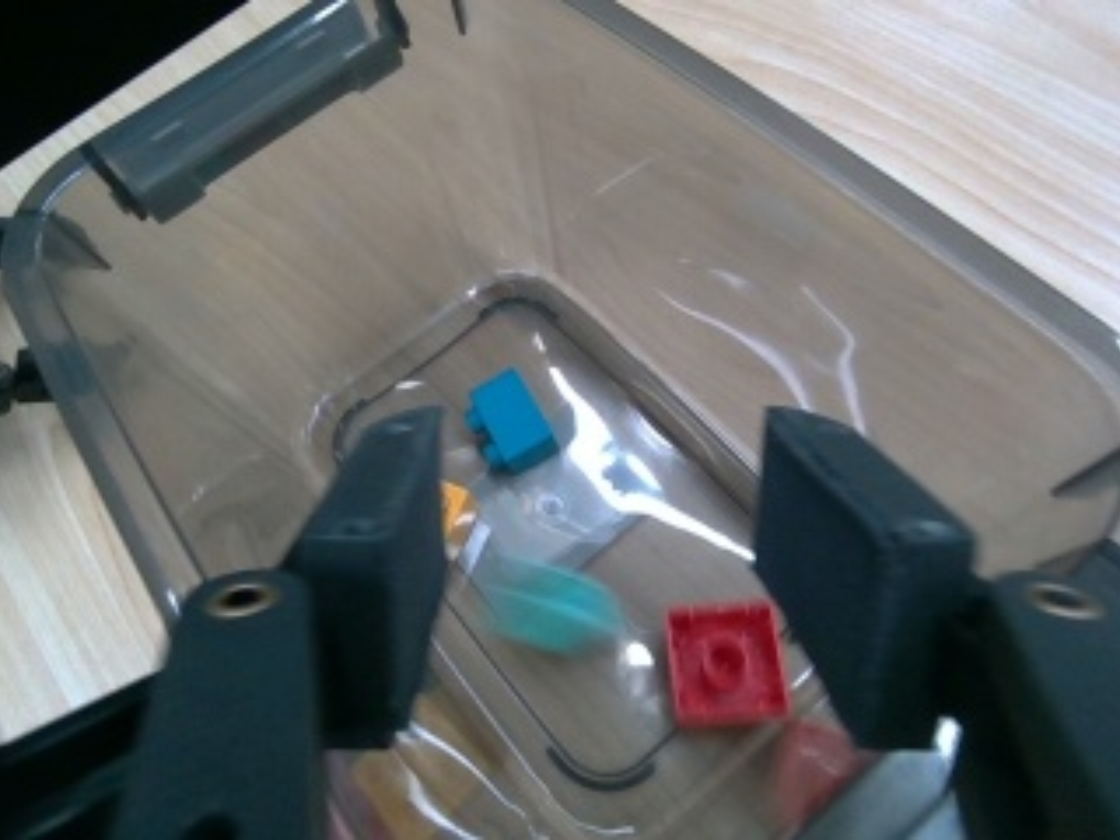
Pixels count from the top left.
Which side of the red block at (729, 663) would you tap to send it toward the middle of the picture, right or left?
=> right
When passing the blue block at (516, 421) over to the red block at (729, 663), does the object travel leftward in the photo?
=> no
